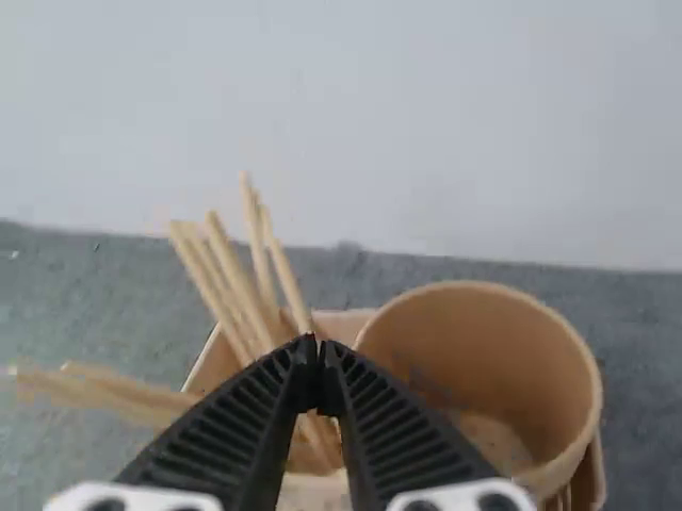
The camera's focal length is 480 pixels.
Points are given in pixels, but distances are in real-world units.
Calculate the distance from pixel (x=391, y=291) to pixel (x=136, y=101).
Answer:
29 cm
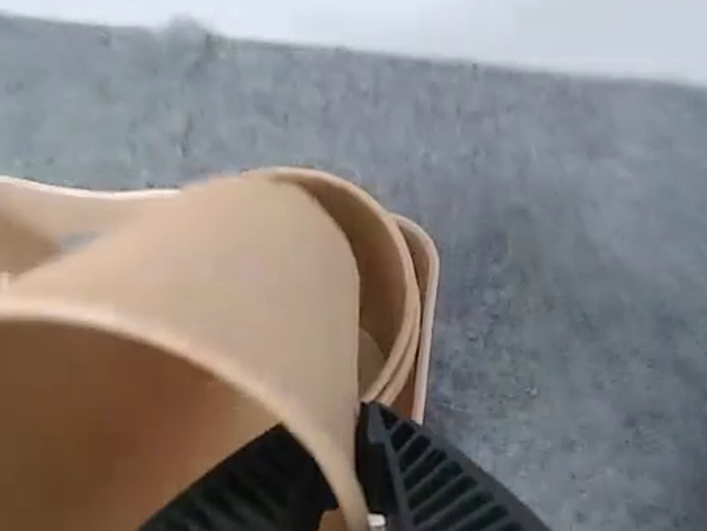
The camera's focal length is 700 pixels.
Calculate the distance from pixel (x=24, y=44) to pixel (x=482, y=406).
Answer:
36 cm
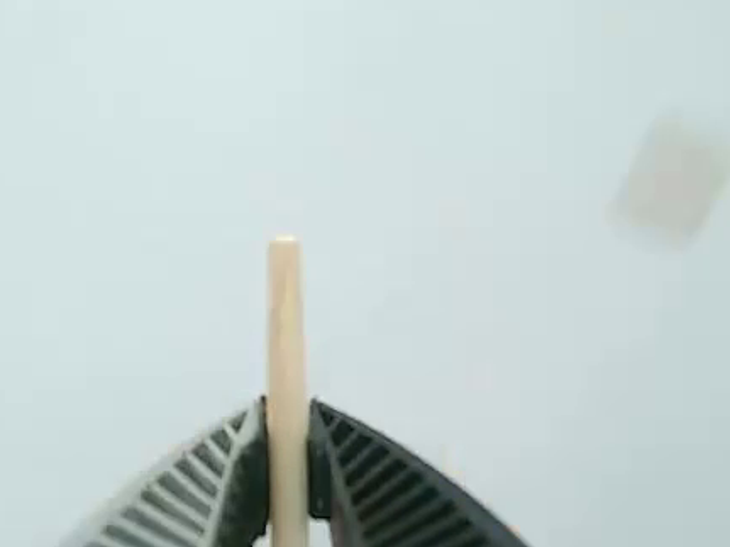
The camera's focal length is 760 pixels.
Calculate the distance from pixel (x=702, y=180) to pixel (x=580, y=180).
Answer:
7 cm
